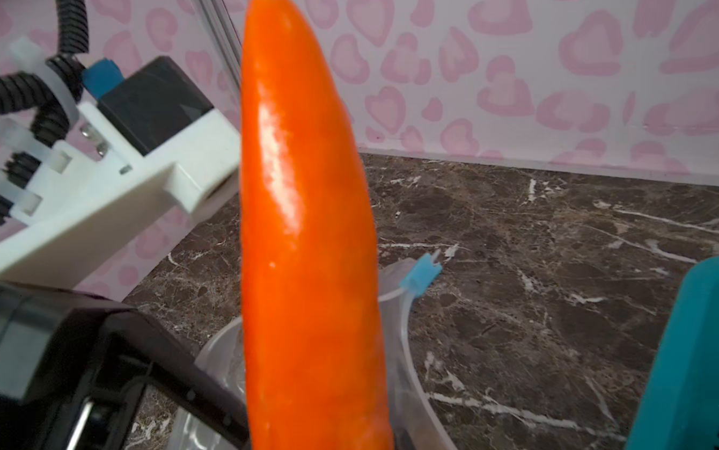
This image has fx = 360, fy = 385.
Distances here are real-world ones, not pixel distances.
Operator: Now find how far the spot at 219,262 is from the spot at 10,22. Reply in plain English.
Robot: ~0.382 m
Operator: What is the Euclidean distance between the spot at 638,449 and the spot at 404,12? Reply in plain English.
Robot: I get 0.479 m.
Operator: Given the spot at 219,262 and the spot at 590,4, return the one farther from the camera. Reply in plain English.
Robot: My answer is the spot at 219,262.
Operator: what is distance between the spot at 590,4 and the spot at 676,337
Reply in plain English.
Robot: Roughly 0.328 m in a straight line.
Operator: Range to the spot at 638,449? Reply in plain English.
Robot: The depth is 0.181 m.
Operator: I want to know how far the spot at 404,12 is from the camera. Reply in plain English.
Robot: 0.490 m from the camera.
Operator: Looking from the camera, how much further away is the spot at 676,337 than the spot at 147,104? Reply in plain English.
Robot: Just about 0.098 m.
